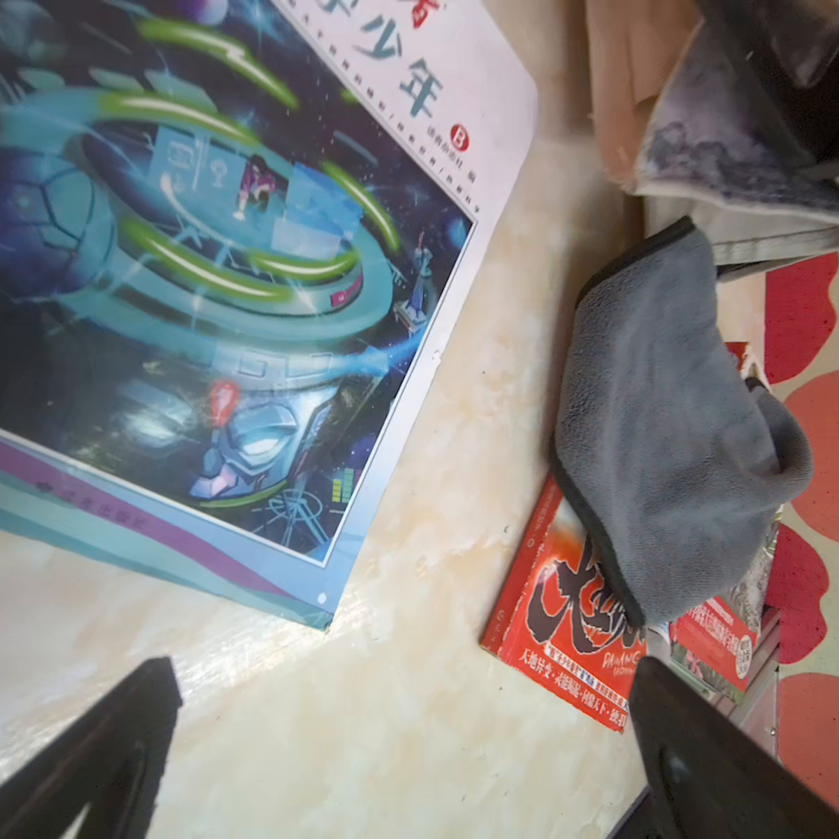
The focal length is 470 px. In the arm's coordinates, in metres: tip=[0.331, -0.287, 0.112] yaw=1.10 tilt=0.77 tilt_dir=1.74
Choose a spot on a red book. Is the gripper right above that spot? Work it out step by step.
Red book: pixel (558, 630)
Where the gripper would land: (242, 550)
Gap right in the picture ≈ 0.174 m
Gap up in the picture ≈ -0.074 m
Picture right, in the arm's axes = (cos(yaw), sin(yaw)) = (cos(1.10), sin(1.10)) = (0.454, 0.891)
Picture up, in the arm's axes = (-sin(yaw), cos(yaw)) = (-0.891, 0.454)
Move = gap right × picture right + gap up × picture up = 0.174 × (0.454, 0.891) + (-0.074) × (-0.891, 0.454) = (0.145, 0.121) m
Target = tip + move = (0.331, -0.287) + (0.145, 0.121) = (0.476, -0.166) m
Length of the move = √(0.145² + 0.121²) = 0.189 m
Lined up (within 0.02 m)? 0.189 ≥ 0.02, so no
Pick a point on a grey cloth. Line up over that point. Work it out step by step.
Grey cloth: pixel (679, 456)
Where the gripper would land: (242, 550)
Gap right in the picture ≈ 0.282 m
Gap up in the picture ≈ 0.013 m
Picture right, in the arm's axes = (cos(yaw), sin(yaw)) = (cos(1.10), sin(1.10)) = (0.454, 0.891)
Picture up, in the arm's axes = (-sin(yaw), cos(yaw)) = (-0.891, 0.454)
Move = gap right × picture right + gap up × picture up = 0.282 × (0.454, 0.891) + 0.013 × (-0.891, 0.454) = (0.116, 0.257) m
Target = tip + move = (0.331, -0.287) + (0.116, 0.257) = (0.447, -0.030) m
Length of the move = √(0.116² + 0.257²) = 0.282 m
Lined up already (within 0.02 m)? 0.282 ≥ 0.02, so no
